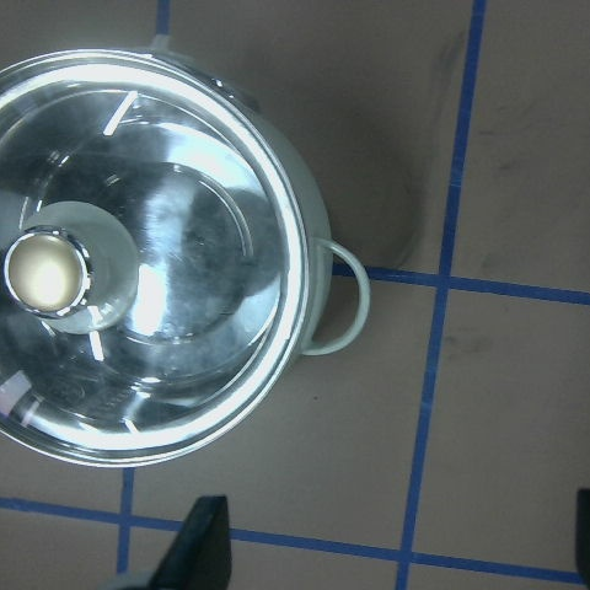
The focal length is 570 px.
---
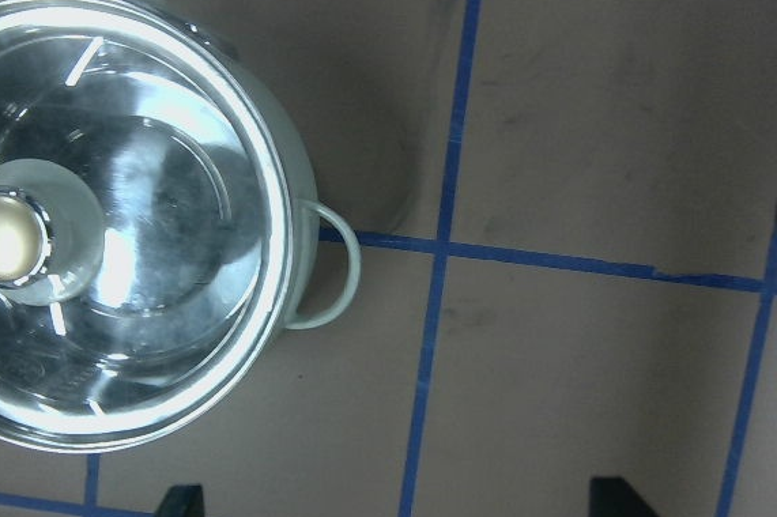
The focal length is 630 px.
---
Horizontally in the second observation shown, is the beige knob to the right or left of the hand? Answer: Left
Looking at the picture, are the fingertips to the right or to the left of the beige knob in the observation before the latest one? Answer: Right
